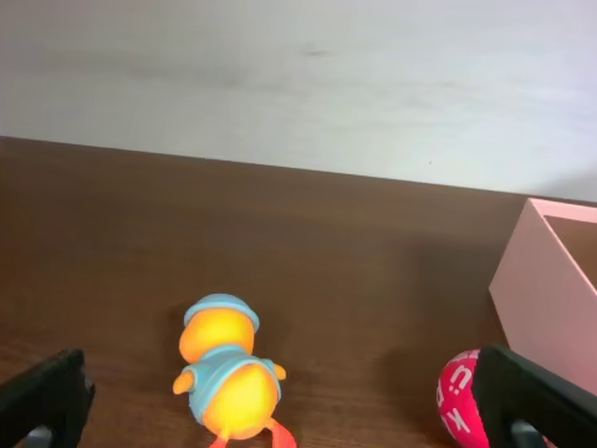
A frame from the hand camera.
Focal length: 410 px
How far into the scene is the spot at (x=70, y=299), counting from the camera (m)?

0.362 metres

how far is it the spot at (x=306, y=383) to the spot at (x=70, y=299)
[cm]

22.9 centimetres

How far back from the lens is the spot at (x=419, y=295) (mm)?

403 millimetres

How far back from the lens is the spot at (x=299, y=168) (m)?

0.671 metres

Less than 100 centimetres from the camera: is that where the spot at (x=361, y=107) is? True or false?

True

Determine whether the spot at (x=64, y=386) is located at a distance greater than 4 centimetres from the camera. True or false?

True

